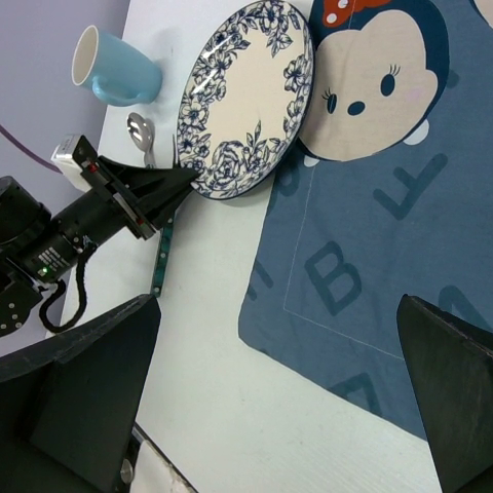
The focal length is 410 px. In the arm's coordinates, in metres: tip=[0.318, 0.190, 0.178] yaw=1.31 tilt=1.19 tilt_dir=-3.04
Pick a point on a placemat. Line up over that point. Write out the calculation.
Placemat: pixel (464, 205)
Where the gripper would land: (449, 311)
Offset right in the picture ≈ 0.016 m
Offset up in the picture ≈ 0.071 m
Picture right, in the arm's axes = (cos(yaw), sin(yaw)) = (cos(1.31), sin(1.31)) = (0.258, 0.966)
Picture up, in the arm's axes = (-sin(yaw), cos(yaw)) = (-0.966, 0.258)
Move = offset right × picture right + offset up × picture up = 0.016 × (0.258, 0.966) + 0.071 × (-0.966, 0.258) = (-0.064, 0.034) m
Target = tip + move = (0.318, 0.190) + (-0.064, 0.034) = (0.254, 0.224) m
Length of the move = √((-0.064)² + 0.034²) = 0.072 m
Lined up before the move (within 0.02 m)? 0.072 ≥ 0.02, so no
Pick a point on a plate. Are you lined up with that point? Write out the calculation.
Plate: pixel (249, 98)
Where the gripper would land: (449, 311)
Offset right in the picture ≈ -0.198 m
Offset up in the picture ≈ 0.240 m
Picture right, in the arm's axes = (cos(yaw), sin(yaw)) = (cos(1.31), sin(1.31)) = (0.258, 0.966)
Picture up, in the arm's axes = (-sin(yaw), cos(yaw)) = (-0.966, 0.258)
Move = offset right × picture right + offset up × picture up = -0.198 × (0.258, 0.966) + 0.240 × (-0.966, 0.258) = (-0.283, -0.129) m
Target = tip + move = (0.318, 0.190) + (-0.283, -0.129) = (0.035, 0.061) m
Length of the move = √((-0.283)² + (-0.129)²) = 0.311 m
Lined up (within 0.02 m)? 0.311 ≥ 0.02, so no
